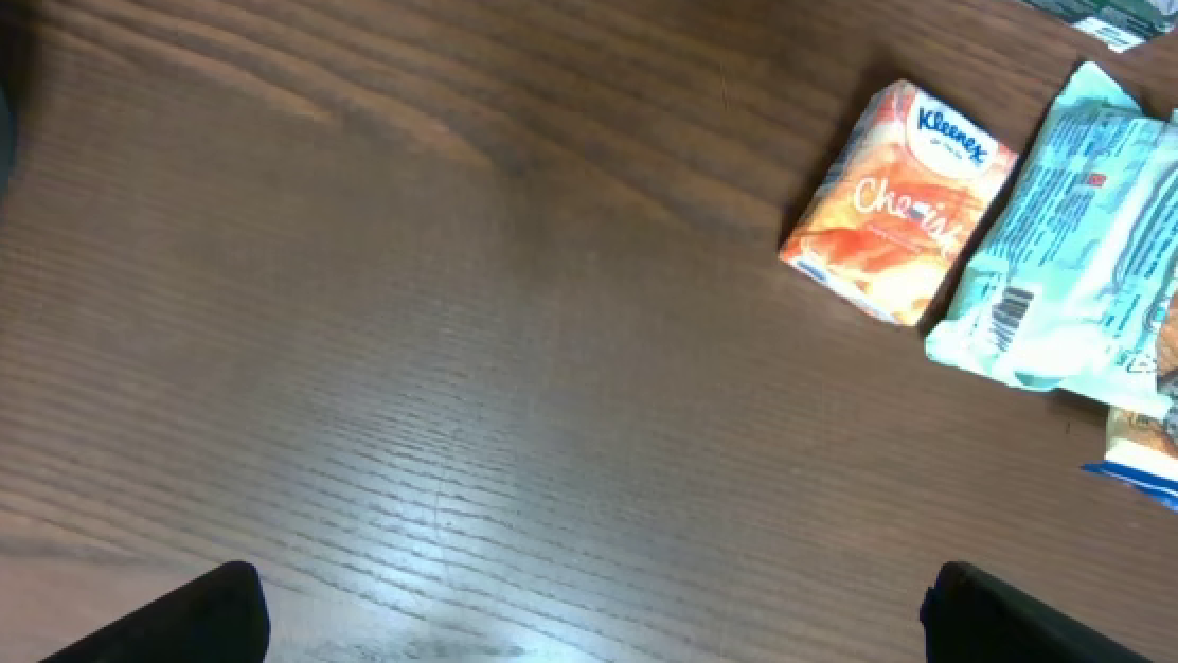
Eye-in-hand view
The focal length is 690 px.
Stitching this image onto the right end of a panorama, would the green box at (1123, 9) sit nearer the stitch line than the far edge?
no

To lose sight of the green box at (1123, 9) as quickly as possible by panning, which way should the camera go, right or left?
left

